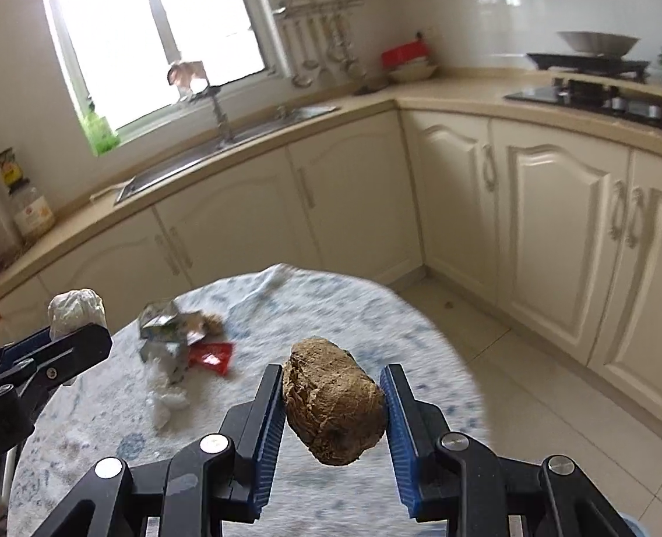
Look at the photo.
How far away does the red wrapper at (209, 356) sit from the point where this was shot? Give it in inches.
Answer:
~15 in
Pick the farther one: the point at (376, 130) or the point at (407, 310).
Answer:
the point at (376, 130)
Work out how far the crushed carton at (165, 327) is from the camera's viewpoint. Give it in inches.
Answer:
~15 in
I need to know: is the point at (437, 334) over 10 in from the camera? Write 1 for yes and 0 for no.
Answer:
1
Please determine how far apart the crushed carton at (165, 327) and the point at (376, 130) are. Give it in inches.
Answer:
~40 in
Verify: the point at (196, 409) has smaller depth from the camera than the point at (380, 164). Write 1 for yes and 0 for no.
Answer:
1
Distance from the red wrapper at (209, 356) to the point at (407, 310)? Give it in inches.
Answer:
~9 in
